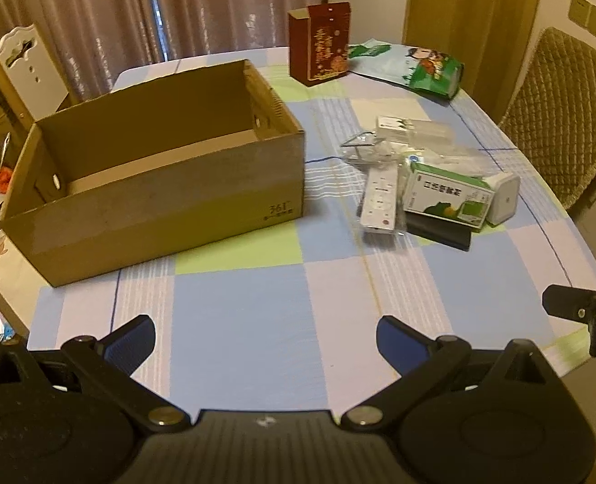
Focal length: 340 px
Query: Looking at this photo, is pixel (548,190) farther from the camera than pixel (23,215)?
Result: yes
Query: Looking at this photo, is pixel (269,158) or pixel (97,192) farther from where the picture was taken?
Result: pixel (269,158)
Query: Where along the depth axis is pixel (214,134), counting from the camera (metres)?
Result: 0.513 meters
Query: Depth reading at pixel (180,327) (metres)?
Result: 0.327 meters
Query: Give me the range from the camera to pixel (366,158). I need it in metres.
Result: 0.452 meters
